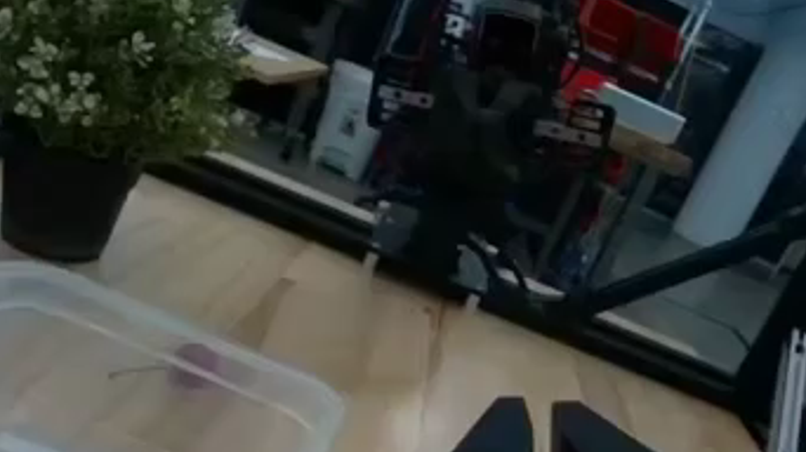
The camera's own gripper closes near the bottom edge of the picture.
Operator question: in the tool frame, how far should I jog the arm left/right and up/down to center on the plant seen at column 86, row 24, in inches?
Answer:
left by 9.1 in, up by 2.5 in
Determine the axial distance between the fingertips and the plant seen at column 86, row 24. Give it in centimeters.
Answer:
around 36.2 cm
